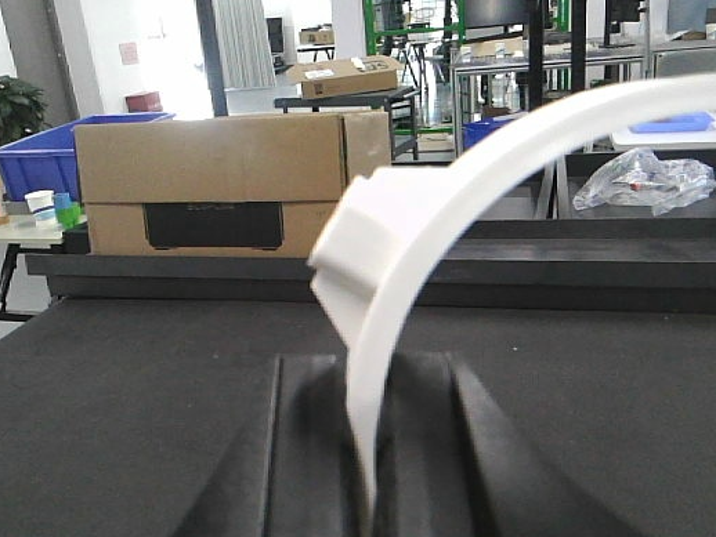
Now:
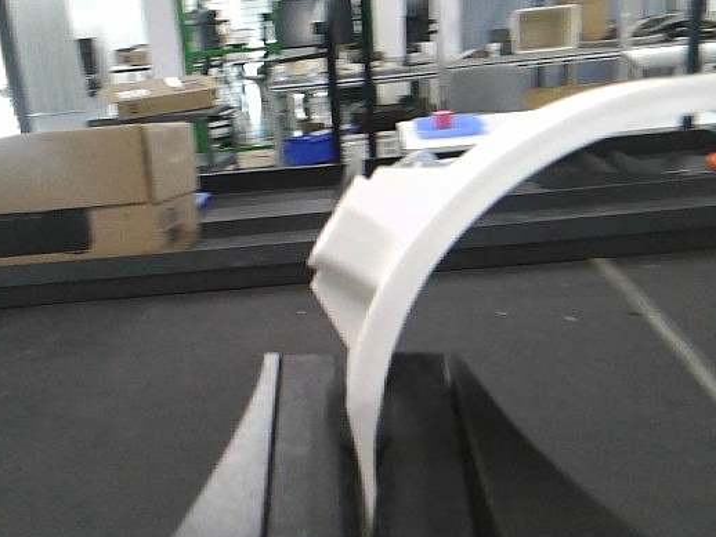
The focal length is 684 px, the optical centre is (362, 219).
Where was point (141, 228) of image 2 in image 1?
hidden
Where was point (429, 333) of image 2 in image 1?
[675, 392]
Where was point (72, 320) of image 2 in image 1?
[258, 320]
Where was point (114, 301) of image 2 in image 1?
[299, 302]
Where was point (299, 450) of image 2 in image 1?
moved
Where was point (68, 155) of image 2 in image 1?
[264, 145]
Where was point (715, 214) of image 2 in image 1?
out of view
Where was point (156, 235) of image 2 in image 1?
hidden
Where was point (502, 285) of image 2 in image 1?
out of view
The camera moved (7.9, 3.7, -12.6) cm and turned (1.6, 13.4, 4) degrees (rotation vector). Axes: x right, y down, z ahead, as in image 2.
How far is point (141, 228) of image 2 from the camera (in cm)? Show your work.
Same point in image 1: hidden, so can't triangulate
Depth by eye ≈ 110.9 cm
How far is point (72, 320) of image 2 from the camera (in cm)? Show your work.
Same point in image 1: (258, 320)
Lens distortion: small
With the camera's turn undone = (258, 320) rotated by (-1.6, -13.4, -4) degrees = (93, 360)
Disparity in y = 360 − 320 = 40 px
Pixels from centre = 360 − 219 = 141 px
Depth = (focal length × move down − pixels from centre × move ahead) / disparity = (684 × 3.7 − 141 × (-12.6)) / 40 = (2530.8 − (-1776.6)) / 40 = 4307.4 / 40 = 107.7 cm
